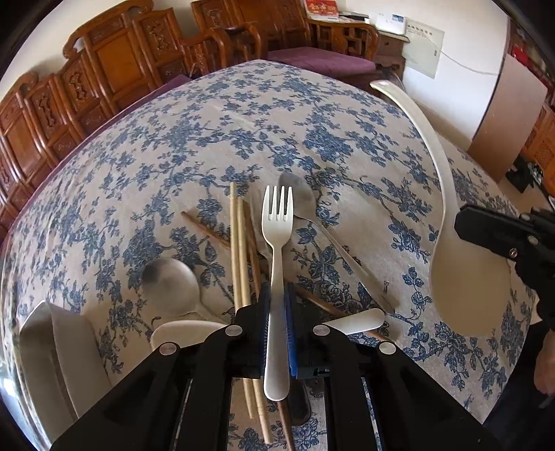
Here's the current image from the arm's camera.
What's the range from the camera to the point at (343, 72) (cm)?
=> Its depth is about 67.1 cm.
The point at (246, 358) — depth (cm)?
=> I'd say 7.0 cm.
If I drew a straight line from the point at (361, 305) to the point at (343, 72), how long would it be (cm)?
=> I get 93.6 cm.
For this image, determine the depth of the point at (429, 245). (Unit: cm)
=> It's about 15.6 cm away.
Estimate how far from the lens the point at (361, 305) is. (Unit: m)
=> I'd estimate 0.139 m.
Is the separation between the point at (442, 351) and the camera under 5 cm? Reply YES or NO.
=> NO
